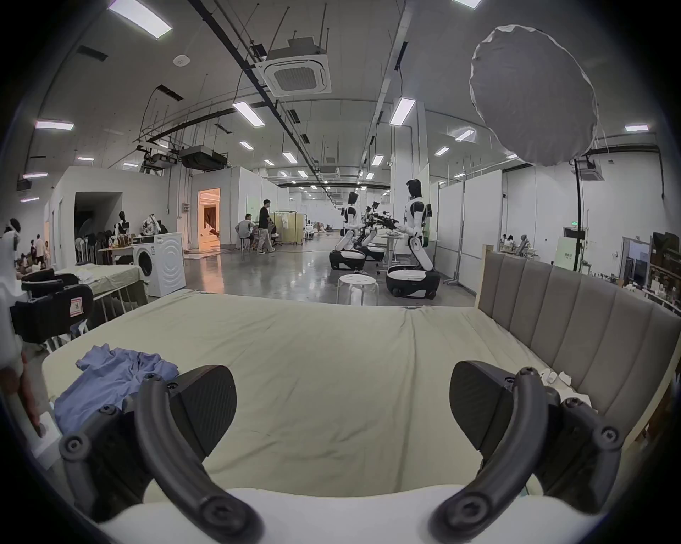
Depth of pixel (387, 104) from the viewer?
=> 5.09 metres
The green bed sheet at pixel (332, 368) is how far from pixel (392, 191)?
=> 6.23 metres
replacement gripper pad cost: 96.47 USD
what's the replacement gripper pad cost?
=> 96.47 USD
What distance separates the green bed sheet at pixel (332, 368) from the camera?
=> 0.57 metres
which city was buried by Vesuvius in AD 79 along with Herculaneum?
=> Pompeii was buried by the eruption along with Herculaneum.
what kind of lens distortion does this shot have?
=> fisheye, with dark corners
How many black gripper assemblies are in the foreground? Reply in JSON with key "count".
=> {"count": 2}
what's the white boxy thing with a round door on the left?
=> a front-loading washing machine
